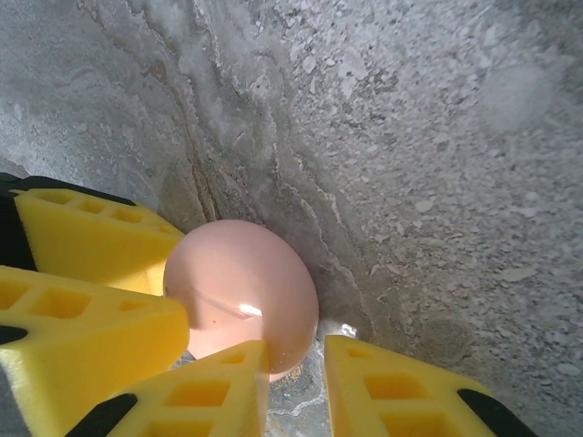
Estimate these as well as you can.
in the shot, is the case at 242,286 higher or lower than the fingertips higher
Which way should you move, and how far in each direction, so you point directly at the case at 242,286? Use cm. left by 1.4, then up by 1.6
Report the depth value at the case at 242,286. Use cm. 9.3
